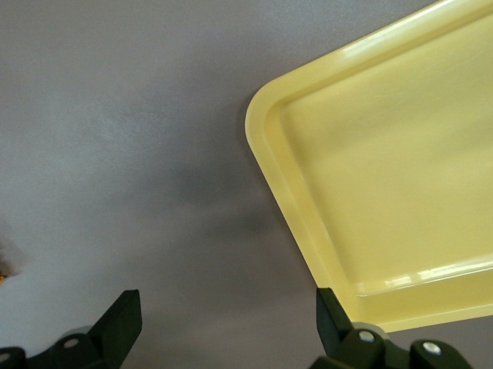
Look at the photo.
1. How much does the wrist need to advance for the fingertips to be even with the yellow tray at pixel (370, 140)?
3.4 in.
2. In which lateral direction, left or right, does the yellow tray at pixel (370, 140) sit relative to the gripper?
Right.
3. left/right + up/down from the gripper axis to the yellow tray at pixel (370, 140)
Right by 4.4 in, up by 3.4 in.
